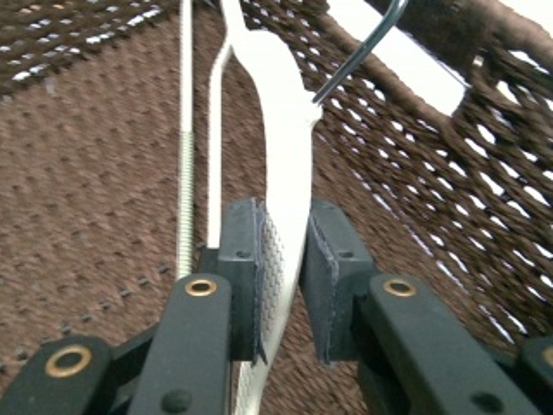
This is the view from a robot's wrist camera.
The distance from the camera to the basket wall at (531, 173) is 13 cm.
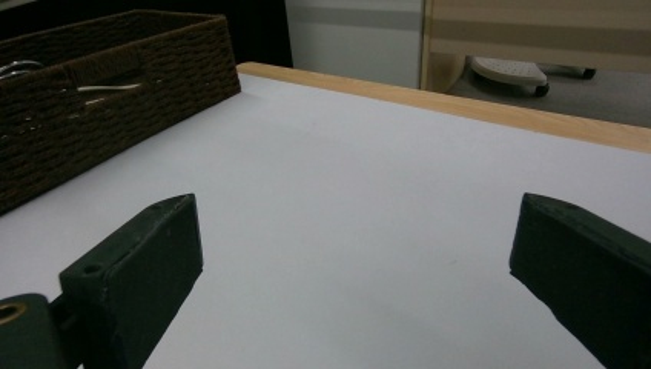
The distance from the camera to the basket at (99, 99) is 43 cm.
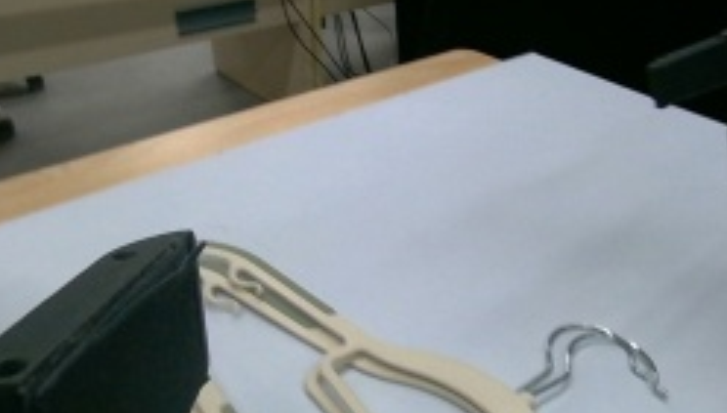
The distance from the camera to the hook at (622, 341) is 34 cm.
